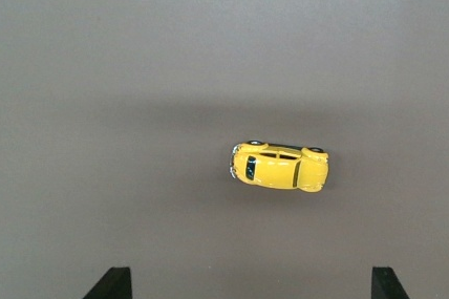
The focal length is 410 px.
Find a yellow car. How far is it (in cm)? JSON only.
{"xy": [272, 166], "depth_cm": 43.4}
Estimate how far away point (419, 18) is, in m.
0.441
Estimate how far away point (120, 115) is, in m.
0.452
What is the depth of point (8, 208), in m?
0.470
